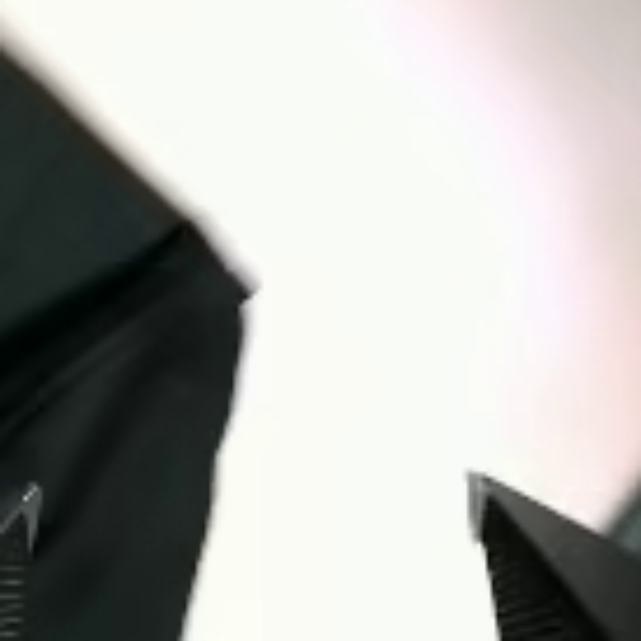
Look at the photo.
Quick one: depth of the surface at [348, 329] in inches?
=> 17.2in
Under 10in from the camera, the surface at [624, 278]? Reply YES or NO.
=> NO
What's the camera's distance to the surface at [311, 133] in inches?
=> 17.4in
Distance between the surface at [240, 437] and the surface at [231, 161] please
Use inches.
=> 4.1in
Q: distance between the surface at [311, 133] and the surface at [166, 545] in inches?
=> 6.6in
